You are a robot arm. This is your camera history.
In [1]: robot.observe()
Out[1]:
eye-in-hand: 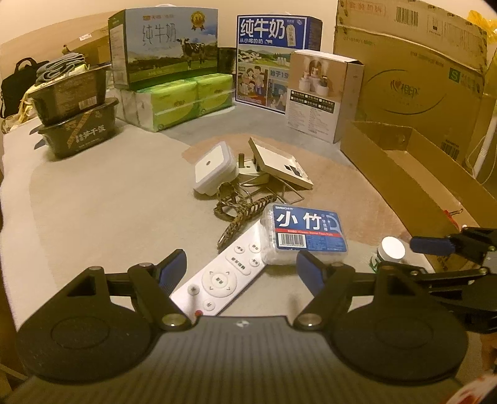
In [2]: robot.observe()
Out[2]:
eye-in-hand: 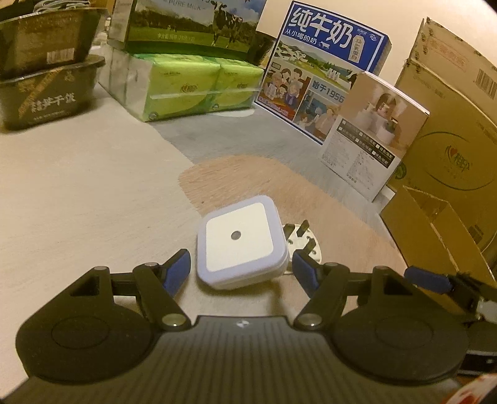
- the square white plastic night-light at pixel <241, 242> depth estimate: 6.2 in
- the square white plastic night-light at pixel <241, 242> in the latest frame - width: 2.6 in
